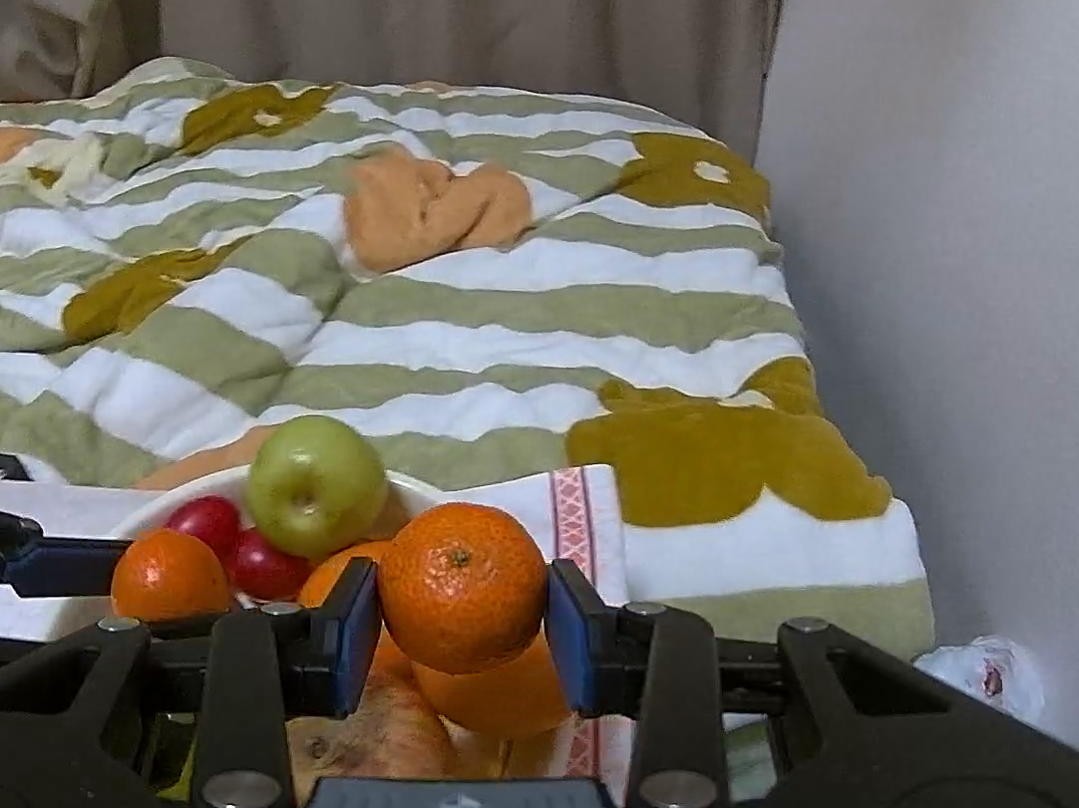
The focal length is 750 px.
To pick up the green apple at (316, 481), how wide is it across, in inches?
2.0 inches
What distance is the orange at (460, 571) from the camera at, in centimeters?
12.7 centimeters or so.
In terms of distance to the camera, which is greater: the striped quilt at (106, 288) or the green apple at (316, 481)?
The striped quilt, it's more distant.
